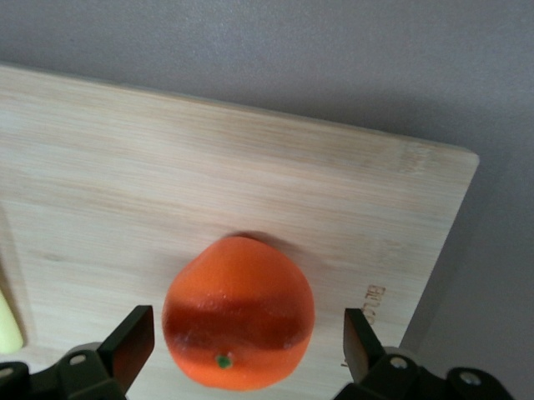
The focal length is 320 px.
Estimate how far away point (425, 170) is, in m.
0.162
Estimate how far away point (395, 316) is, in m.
0.196
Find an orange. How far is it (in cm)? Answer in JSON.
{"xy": [239, 314], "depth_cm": 13.7}
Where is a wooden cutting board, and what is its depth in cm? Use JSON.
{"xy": [123, 179], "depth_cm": 17.5}
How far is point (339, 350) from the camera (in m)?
0.209
